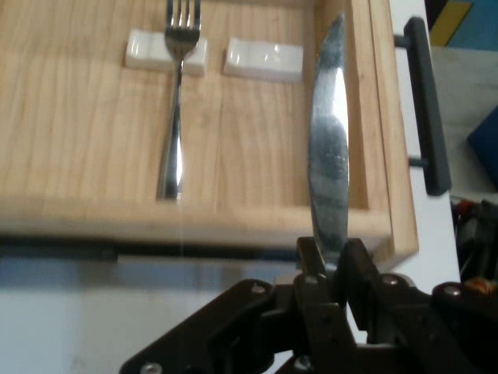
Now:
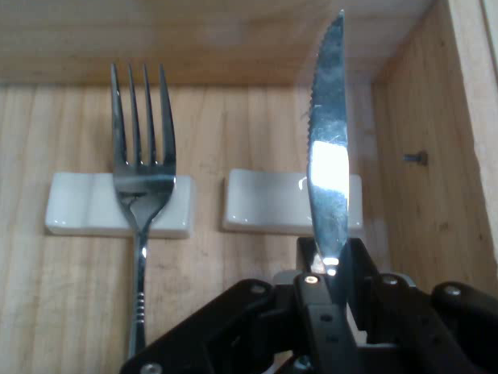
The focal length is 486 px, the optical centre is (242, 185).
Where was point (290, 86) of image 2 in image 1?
[266, 5]
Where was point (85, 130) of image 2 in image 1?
[145, 17]
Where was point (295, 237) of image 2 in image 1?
[264, 81]
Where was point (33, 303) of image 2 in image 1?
[114, 99]
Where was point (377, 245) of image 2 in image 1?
[310, 88]
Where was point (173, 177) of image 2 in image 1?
[199, 35]
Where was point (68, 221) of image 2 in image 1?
[139, 53]
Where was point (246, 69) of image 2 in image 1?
out of view
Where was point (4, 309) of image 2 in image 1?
[98, 100]
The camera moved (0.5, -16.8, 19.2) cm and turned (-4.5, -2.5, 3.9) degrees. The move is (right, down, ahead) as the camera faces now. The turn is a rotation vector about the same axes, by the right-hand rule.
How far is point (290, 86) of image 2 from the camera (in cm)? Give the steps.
Match in image 1: (266, 5)
Lens distortion: small
With the camera's turn undone = (266, 5) rotated by (4.5, 2.5, -3.9) degrees = (274, -42)
Parallax in y = -42 - 86 = -128 px
Pixels from centre = -42 - 185 = -227 px
Depth = (focal length * move down - pixels from centre * move ahead) / parallax = (486 * (-16.8) - (-227) * 19.2) / (-128) = (-8164.8 - (-4358.4)) / (-128) = -3806.4 / (-128) = 29.7 cm
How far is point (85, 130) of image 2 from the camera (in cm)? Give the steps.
Match in image 1: (145, 17)
Lens distortion: small
With the camera's turn undone = (145, 17) rotated by (4.5, 2.5, -3.9) degrees = (152, -19)
Parallax in y = -19 - 130 = -149 px
Pixels from centre = -19 - 185 = -204 px
Depth = (focal length * move down - pixels from centre * move ahead) / parallax = (486 * (-16.8) - (-204) * 19.2) / (-149) = (-8164.8 - (-3916.8)) / (-149) = -4248 / (-149) = 28.5 cm
